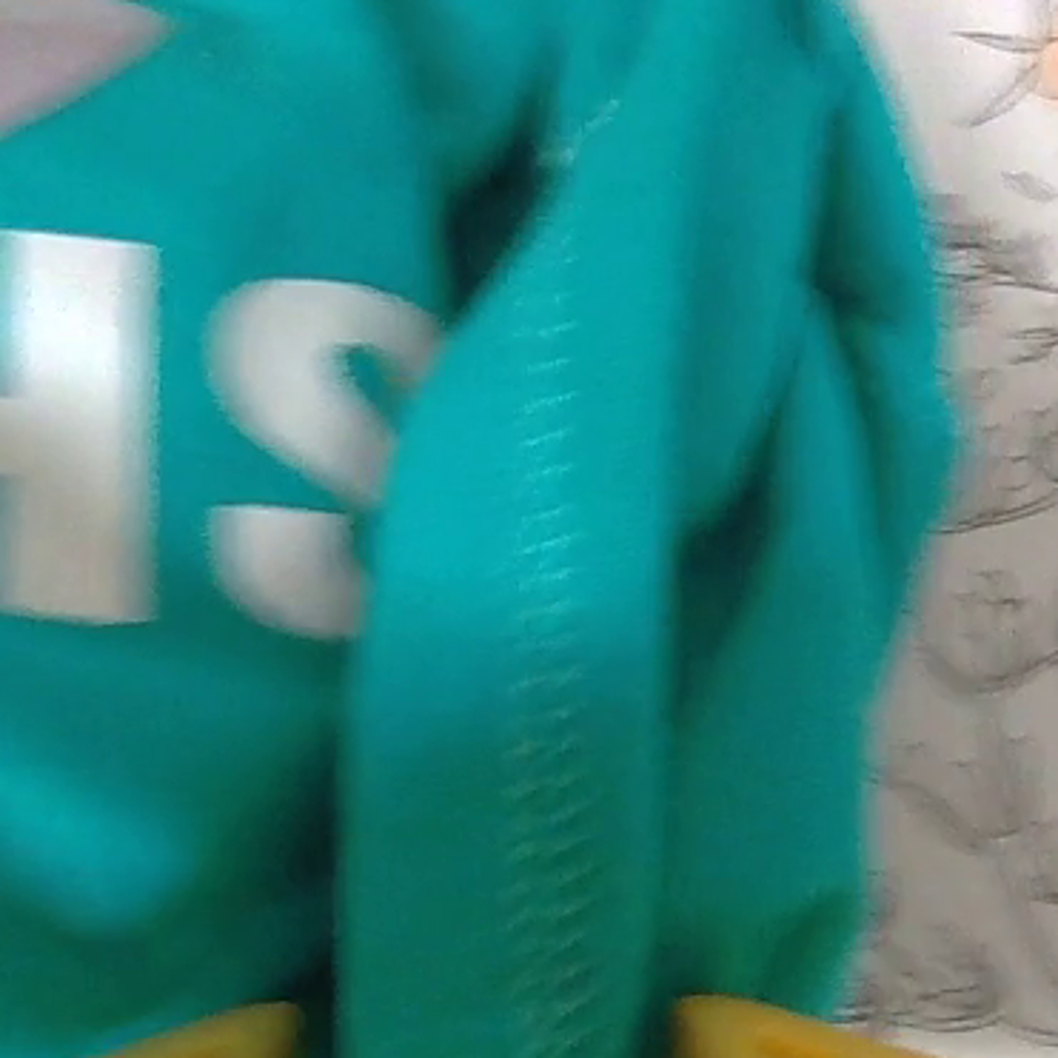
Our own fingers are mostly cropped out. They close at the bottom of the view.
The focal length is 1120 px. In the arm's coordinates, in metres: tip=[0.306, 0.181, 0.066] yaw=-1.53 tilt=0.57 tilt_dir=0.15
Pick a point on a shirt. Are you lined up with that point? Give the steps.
Shirt: at (540, 799)
Where the gripper would land: (490, 1050)
Offset right in the picture ≈ 0.005 m
Offset up in the picture ≈ 0.021 m
Picture right, in the arm's axes = (cos(yaw), sin(yaw)) = (cos(-1.53), sin(-1.53)) = (0.041, -0.999)
Picture up, in the arm's axes = (-sin(yaw), cos(yaw)) = (0.999, 0.041)
Move = offset right * picture right + offset up * picture up = 0.005 * (0.041, -0.999) + 0.021 * (0.999, 0.041) = (0.021, -0.004) m
Target = tip + move = (0.306, 0.181) + (0.021, -0.004) = (0.327, 0.177) m
Distance to move = sqrt(0.021^2 + (-0.004)^2) = 0.021 m
Lined up (within 0.02 m)? 0.021 >= 0.02, so no
